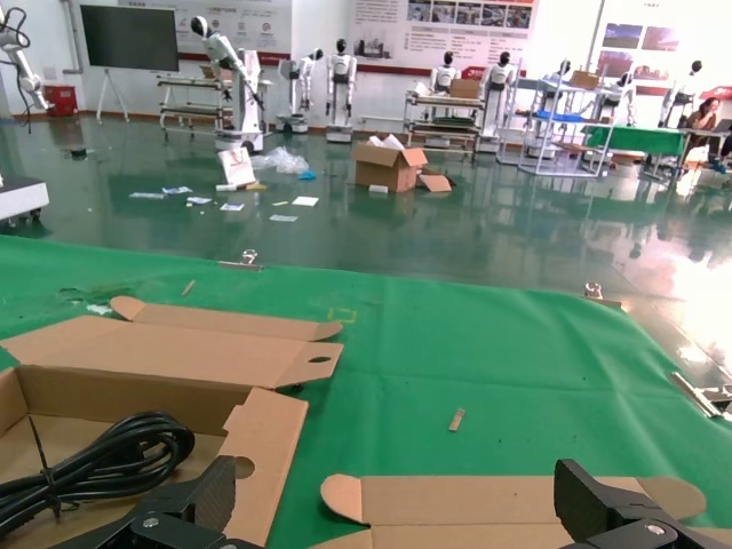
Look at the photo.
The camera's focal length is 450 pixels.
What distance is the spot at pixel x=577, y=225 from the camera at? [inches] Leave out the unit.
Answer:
139.6
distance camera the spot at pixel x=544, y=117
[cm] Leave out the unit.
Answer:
468.1
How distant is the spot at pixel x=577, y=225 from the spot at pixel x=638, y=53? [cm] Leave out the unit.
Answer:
292.6
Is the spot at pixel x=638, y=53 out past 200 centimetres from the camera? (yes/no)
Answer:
Yes
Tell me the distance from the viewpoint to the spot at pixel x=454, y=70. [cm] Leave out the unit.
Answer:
534.8
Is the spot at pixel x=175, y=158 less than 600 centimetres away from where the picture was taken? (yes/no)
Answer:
Yes
